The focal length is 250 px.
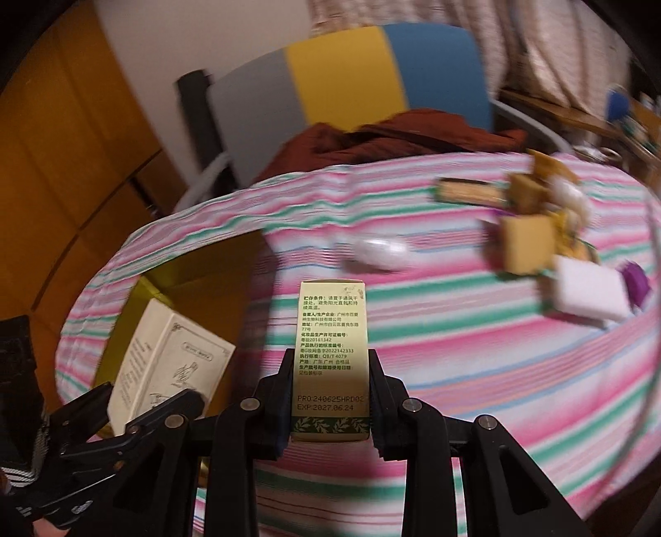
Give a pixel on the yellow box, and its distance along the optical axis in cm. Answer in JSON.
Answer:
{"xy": [165, 285], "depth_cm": 36.9}

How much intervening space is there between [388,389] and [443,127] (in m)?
0.603

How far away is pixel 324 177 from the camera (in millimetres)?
425

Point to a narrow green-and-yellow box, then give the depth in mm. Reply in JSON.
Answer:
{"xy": [331, 359], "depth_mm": 97}

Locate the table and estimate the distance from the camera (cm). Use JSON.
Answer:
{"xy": [496, 372], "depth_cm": 16.6}

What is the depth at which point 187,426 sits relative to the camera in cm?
6.3

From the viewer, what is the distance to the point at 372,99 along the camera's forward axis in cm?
72.0

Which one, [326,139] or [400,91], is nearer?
[326,139]

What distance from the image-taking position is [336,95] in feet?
2.368

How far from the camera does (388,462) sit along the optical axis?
0.151m

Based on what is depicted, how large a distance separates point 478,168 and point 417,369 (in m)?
0.365

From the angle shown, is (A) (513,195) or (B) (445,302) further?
(A) (513,195)

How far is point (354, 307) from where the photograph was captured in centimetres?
11.0

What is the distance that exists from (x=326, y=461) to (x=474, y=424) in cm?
14.0

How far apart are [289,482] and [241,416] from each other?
0.141 metres

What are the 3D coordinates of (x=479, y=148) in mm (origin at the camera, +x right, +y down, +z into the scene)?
(337, -317, 434)

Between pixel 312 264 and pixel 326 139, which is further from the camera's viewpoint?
pixel 326 139

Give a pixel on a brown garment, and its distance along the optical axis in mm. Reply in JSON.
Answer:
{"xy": [393, 136], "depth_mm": 492}

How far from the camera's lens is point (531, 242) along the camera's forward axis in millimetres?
188

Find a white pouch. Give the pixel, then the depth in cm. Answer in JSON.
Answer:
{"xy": [380, 252], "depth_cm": 23.7}

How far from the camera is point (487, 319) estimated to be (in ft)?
0.645

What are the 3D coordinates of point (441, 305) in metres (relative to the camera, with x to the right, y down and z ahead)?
(0.104, 0.015, 0.220)
